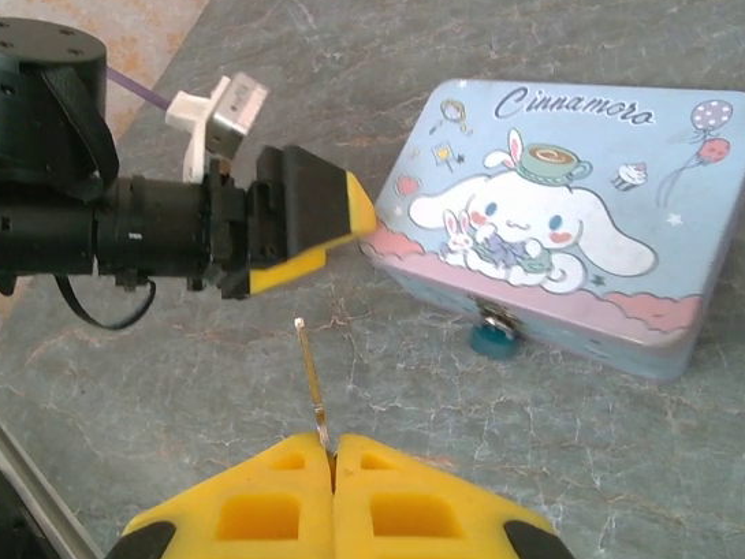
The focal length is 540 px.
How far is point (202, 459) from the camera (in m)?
0.41
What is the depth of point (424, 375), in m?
0.34
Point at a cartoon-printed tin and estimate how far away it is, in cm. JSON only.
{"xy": [557, 213], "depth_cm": 26.3}
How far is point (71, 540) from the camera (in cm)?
43.8
